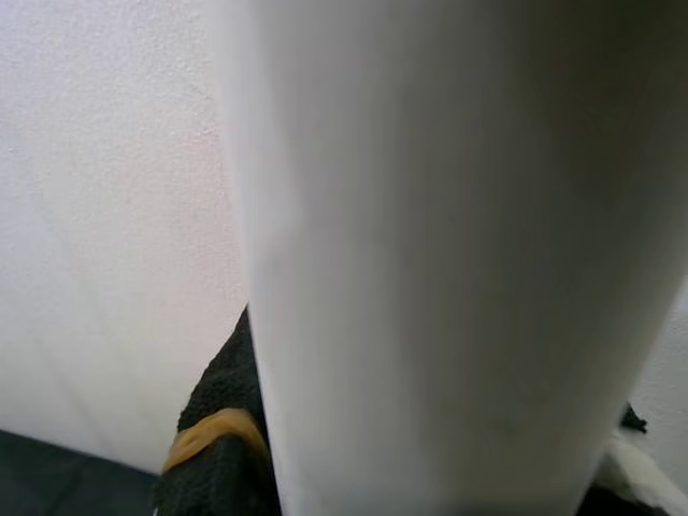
Q: Between the leg near [430, 270] and the spot at pixel [498, 139], how far is it? No need to be exact.
A: 1 inch
Q: what's the real distance the spot at pixel [259, 75] to the white tube near [452, 259]
No need to be exact.
A: 2 inches
Q: So how far away from us is the leg near [430, 270] in this picture? No need to be exact.
A: 3 inches
Q: At what distance from the camera does the white tube near [452, 259] appear? No need to be exact.
A: 3 inches
